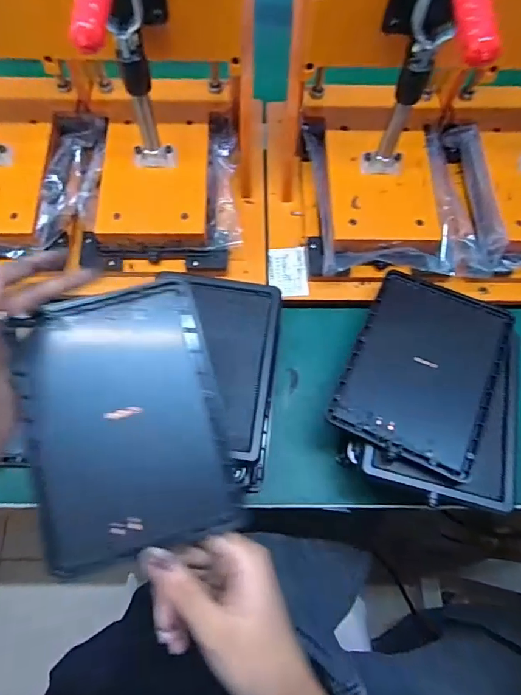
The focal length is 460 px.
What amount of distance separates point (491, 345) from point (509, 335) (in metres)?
0.021

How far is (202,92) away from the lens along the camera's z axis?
0.481 metres

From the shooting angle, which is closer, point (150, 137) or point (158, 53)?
point (158, 53)

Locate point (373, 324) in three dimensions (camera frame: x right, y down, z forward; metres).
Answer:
(0.099, -0.021, 0.404)

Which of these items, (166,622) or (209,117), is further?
(209,117)

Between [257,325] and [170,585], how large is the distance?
21.9 cm

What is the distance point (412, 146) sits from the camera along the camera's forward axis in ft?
1.522

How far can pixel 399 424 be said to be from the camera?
0.366m

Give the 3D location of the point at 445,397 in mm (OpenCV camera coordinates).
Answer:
(151, 41, 376)

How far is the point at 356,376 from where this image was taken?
1.261ft

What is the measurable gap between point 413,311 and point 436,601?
783 millimetres

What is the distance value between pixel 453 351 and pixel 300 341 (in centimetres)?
13.8

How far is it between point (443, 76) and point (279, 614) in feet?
1.711

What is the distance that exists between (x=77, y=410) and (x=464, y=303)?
13.23 inches

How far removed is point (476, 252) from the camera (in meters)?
0.440

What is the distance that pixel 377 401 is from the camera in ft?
1.229

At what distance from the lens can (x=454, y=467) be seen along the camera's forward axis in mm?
349

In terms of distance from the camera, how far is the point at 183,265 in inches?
17.63

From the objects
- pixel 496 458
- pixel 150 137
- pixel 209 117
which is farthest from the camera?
pixel 209 117

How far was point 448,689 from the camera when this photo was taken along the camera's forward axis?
0.525 m

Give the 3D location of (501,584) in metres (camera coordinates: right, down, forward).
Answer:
(0.345, 0.338, 0.664)

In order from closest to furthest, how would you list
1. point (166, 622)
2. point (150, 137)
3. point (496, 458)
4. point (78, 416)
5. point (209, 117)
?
point (166, 622) < point (78, 416) < point (496, 458) < point (150, 137) < point (209, 117)
